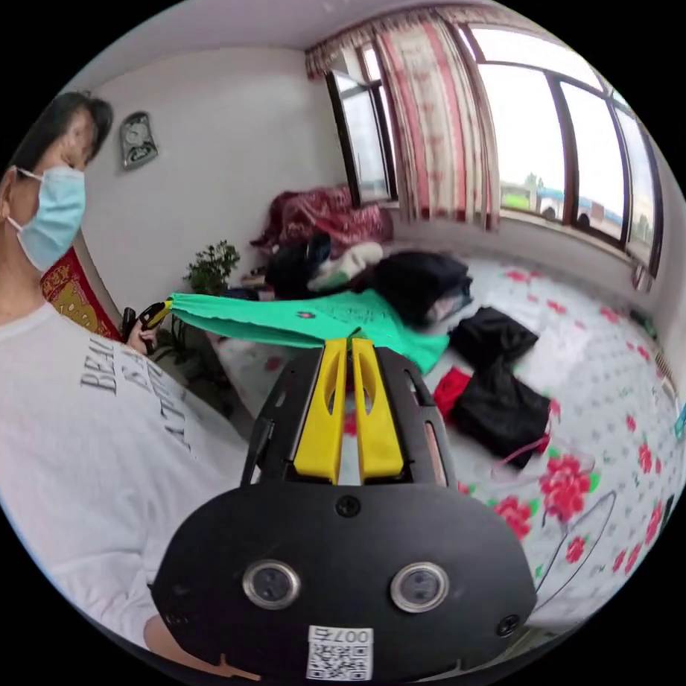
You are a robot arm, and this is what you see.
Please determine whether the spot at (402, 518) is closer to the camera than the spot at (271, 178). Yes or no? Yes.
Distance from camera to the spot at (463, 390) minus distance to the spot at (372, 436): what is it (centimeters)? The spot at (463, 390) is farther by 46.8 centimeters.
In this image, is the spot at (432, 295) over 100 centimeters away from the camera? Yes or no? No.
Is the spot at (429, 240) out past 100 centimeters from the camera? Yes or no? Yes.
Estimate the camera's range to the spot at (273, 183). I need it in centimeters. Maybe 151.2 centimeters.
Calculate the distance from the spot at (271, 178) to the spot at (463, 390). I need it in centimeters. Around 211.3 centimeters.
